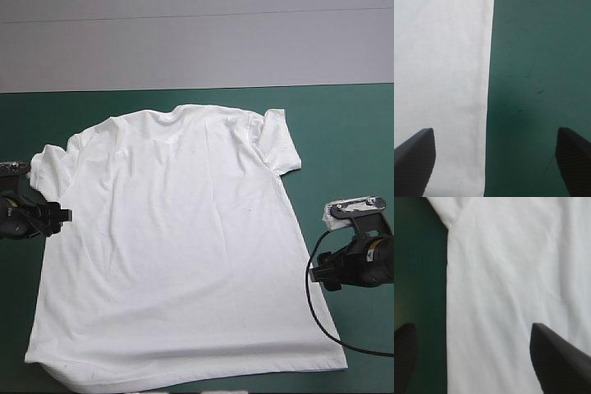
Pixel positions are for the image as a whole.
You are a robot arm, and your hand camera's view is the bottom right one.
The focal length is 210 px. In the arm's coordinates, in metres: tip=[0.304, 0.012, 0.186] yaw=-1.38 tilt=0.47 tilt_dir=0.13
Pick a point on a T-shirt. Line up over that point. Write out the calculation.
T-shirt: at (516, 285)
Spot straight below the gripper: (471, 321)
Error right in the image ≈ 0.053 m
Error up in the image ≈ 0.040 m
Image right, in the arm's axes = (cos(yaw), sin(yaw)) = (cos(-1.38), sin(-1.38)) = (0.190, -0.982)
Image up, in the arm's axes = (-sin(yaw), cos(yaw)) = (0.982, 0.190)
Move = error right · image right + error up · image up = 0.053 · (0.190, -0.982) + 0.040 · (0.982, 0.190) = (0.049, -0.044) m
Goal = tip + move = (0.304, 0.012) + (0.049, -0.044) = (0.353, -0.032) m
Length of the move = √(0.049² + (-0.044)²) = 0.066 m
Lined up already (within 0.02 m)? 0.066 ≥ 0.02, so no
